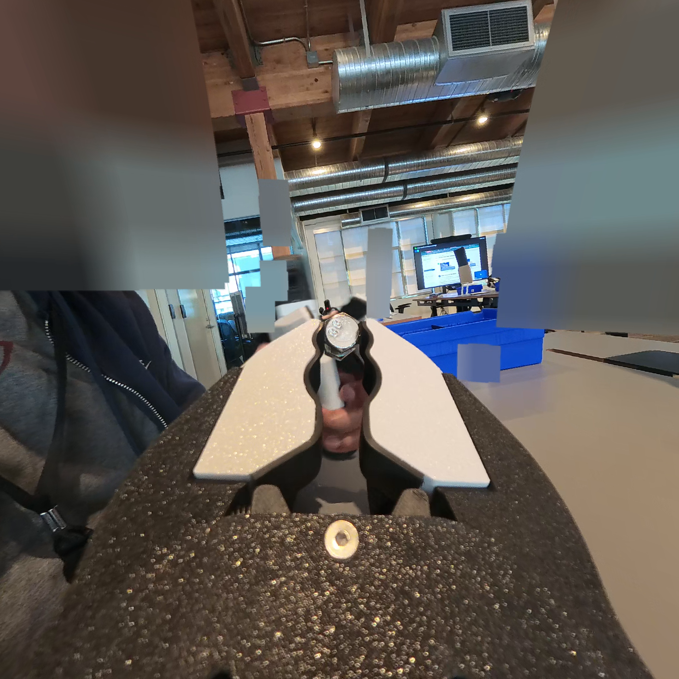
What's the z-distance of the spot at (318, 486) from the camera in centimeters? about 29.2 centimetres
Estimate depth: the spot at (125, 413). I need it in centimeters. about 27.9 centimetres
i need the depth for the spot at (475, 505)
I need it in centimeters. about 6.0 centimetres
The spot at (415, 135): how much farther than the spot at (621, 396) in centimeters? about 416.9 centimetres
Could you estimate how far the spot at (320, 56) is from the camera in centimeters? about 279.6 centimetres
